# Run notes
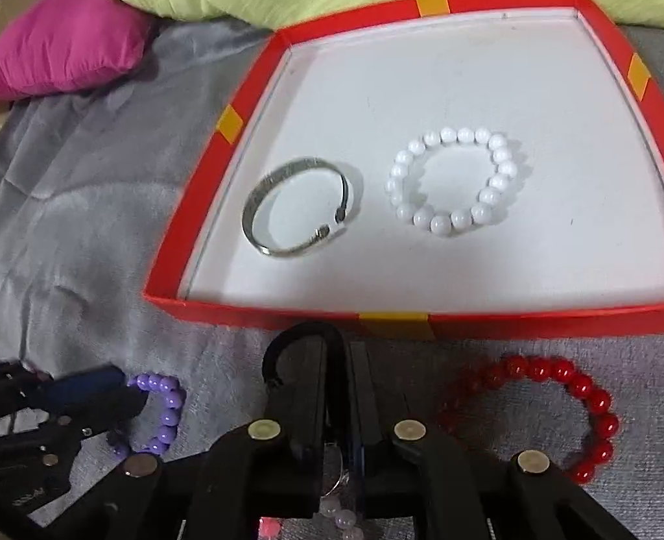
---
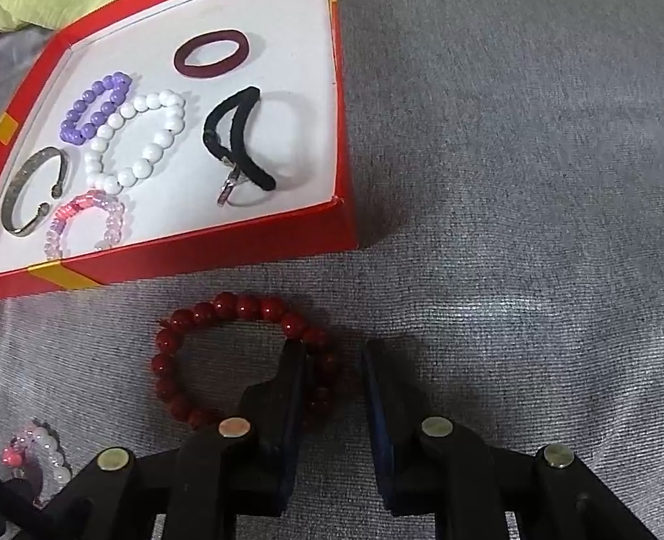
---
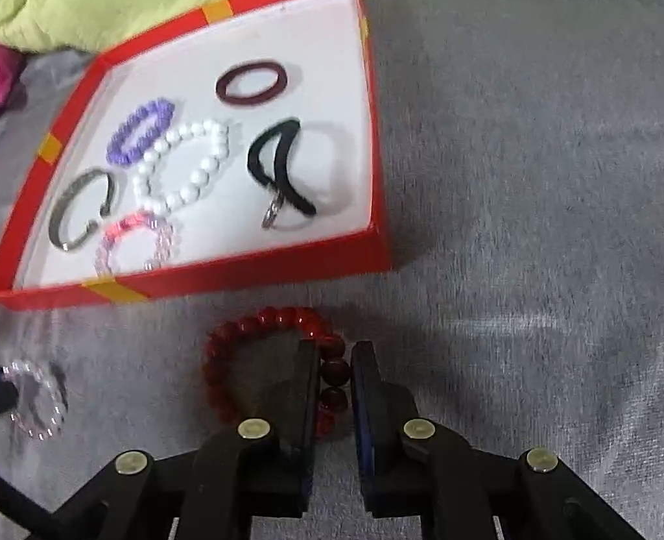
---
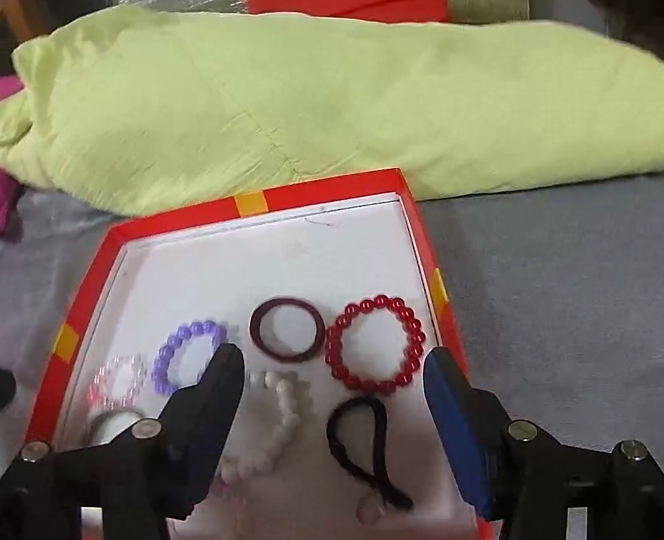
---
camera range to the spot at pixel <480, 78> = 27.9 cm
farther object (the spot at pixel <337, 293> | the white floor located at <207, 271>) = the white floor located at <207, 271>
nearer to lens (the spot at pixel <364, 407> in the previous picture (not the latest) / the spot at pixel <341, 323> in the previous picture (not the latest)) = the spot at pixel <364, 407> in the previous picture (not the latest)
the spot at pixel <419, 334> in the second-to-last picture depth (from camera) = 14.4 cm
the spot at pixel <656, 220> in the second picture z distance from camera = 12.5 cm
